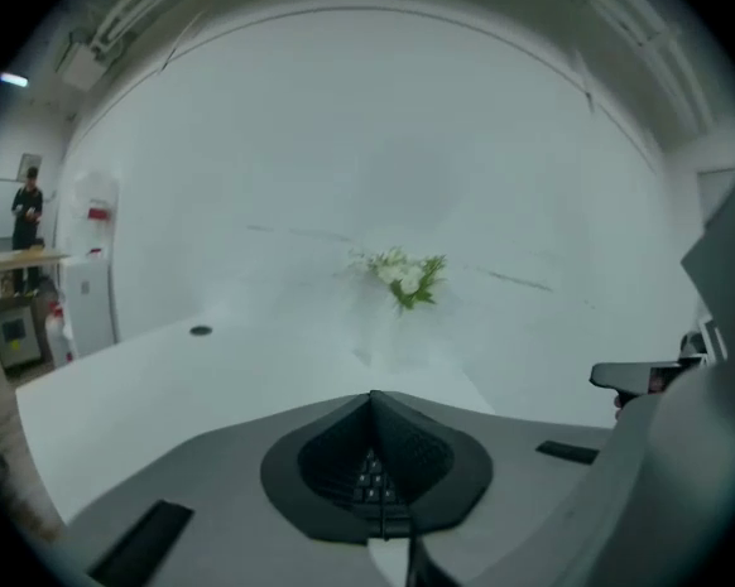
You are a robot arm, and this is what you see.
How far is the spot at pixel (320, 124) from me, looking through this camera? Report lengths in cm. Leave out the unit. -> 46.2
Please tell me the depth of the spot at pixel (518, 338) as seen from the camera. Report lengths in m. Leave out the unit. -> 0.542
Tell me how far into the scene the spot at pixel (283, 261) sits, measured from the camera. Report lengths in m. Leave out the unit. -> 0.538
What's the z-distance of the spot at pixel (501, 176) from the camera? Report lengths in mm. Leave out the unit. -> 457
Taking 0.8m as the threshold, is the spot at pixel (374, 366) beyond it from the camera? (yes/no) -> no
